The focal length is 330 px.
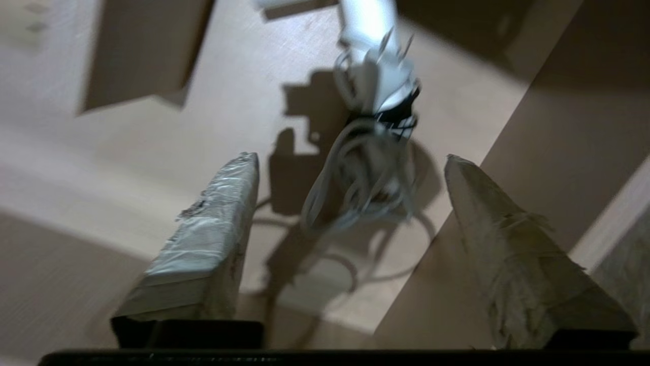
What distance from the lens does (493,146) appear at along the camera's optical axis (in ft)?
0.869

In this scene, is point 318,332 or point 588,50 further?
point 318,332

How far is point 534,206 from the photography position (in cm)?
20.0

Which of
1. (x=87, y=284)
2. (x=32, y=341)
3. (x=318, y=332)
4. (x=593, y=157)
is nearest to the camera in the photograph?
(x=593, y=157)

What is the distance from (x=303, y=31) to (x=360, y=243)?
184 mm

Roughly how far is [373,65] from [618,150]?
13.9cm

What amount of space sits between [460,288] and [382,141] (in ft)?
0.406

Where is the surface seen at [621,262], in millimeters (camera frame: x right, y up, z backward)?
(232, -60, -255)

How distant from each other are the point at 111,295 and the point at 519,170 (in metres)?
0.323

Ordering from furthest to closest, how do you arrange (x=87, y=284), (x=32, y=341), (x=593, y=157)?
(x=87, y=284) → (x=32, y=341) → (x=593, y=157)

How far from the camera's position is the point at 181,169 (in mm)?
270

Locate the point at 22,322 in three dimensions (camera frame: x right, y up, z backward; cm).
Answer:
(-20.4, -9.2, -21.7)

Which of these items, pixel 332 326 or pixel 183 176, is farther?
pixel 332 326

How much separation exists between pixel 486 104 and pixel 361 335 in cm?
24.6

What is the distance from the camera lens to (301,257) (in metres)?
0.304

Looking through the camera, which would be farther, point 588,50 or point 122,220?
point 122,220

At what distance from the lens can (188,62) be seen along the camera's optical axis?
24.2 centimetres

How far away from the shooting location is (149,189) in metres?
0.276

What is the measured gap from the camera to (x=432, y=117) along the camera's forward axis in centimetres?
26.3

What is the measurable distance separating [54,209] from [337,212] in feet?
0.799

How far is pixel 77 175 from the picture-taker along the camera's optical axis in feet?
0.881

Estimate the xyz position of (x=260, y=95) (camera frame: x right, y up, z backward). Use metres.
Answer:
(-0.052, 0.069, -0.253)

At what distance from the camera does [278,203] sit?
28.4 cm
